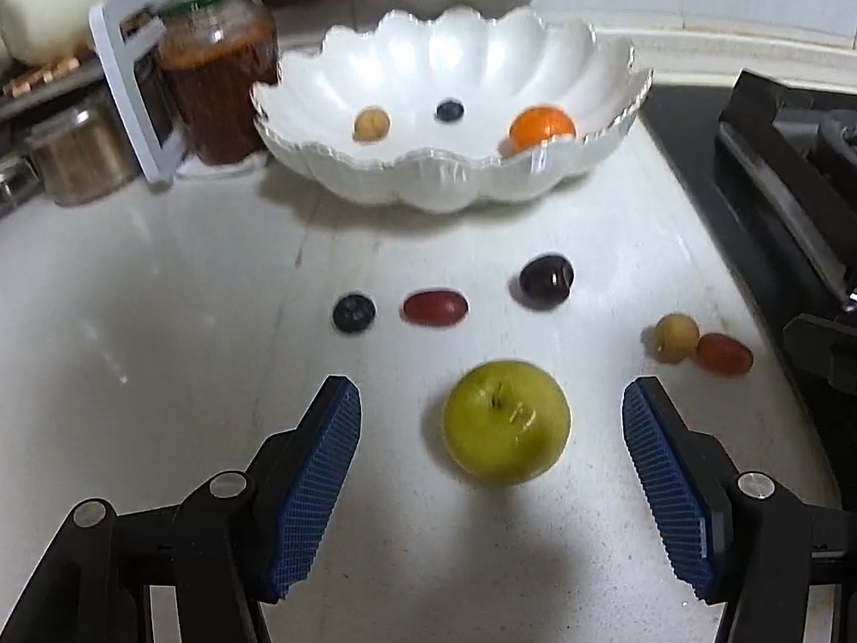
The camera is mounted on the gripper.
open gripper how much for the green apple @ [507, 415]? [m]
0.046m

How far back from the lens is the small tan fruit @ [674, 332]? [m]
0.227m

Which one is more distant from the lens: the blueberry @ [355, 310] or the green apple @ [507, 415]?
The blueberry

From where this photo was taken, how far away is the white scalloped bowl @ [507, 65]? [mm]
451mm

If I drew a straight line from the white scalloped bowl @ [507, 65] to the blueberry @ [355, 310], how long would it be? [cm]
29.6cm

